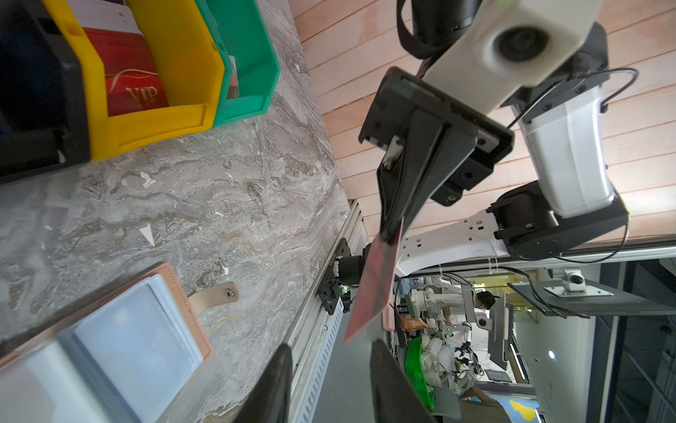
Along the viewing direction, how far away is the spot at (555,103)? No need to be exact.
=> 22cm.
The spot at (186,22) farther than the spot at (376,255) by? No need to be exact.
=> 6cm.
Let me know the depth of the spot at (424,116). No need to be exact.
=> 16cm.
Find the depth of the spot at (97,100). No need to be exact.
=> 15cm.
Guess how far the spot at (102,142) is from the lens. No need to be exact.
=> 17cm.
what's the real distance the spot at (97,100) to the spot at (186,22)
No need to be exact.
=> 12cm.
